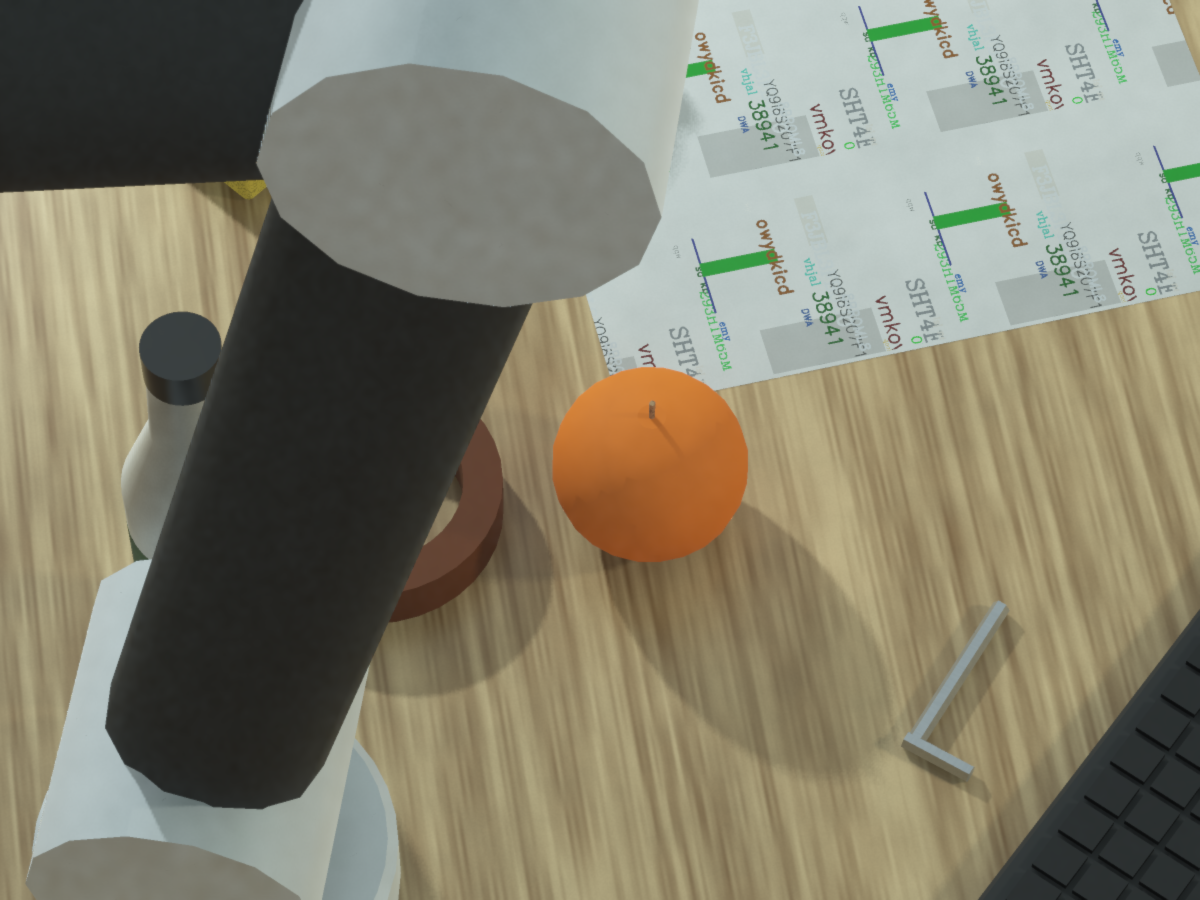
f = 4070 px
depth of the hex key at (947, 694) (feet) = 5.4
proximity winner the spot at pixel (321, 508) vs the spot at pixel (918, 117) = spot at pixel (321, 508)
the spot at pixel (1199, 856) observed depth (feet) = 5.3
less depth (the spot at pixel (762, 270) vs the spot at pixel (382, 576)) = spot at pixel (382, 576)
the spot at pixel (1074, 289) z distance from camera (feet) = 5.8
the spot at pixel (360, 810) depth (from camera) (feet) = 5.2
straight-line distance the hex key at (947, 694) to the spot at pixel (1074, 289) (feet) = 0.7
